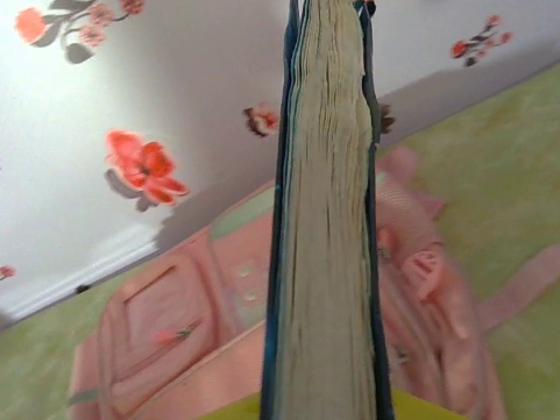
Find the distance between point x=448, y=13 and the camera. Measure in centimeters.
48.3 centimeters

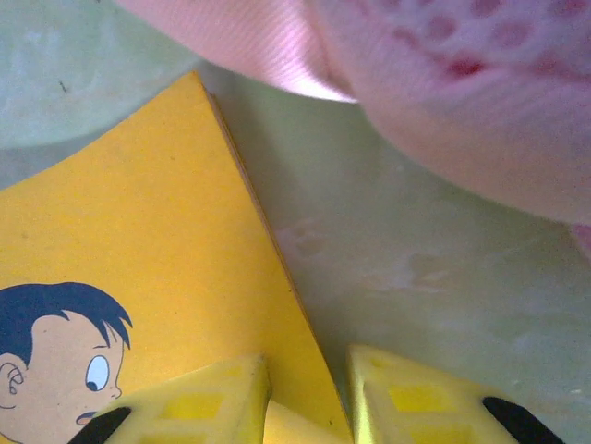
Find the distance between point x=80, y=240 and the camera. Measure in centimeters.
10.4 centimeters

